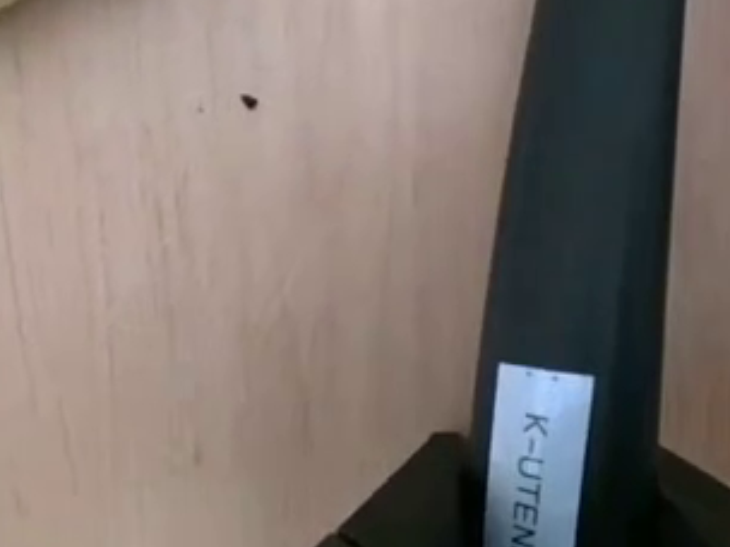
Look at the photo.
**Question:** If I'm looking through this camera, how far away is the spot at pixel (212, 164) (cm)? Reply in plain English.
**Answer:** The camera is separated from the spot at pixel (212, 164) by 10.4 centimetres.

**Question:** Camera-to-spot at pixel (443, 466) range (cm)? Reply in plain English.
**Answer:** The estimated depth of the spot at pixel (443, 466) from the camera is 9.1 centimetres.

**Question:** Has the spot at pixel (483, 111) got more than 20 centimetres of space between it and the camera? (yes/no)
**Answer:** No.

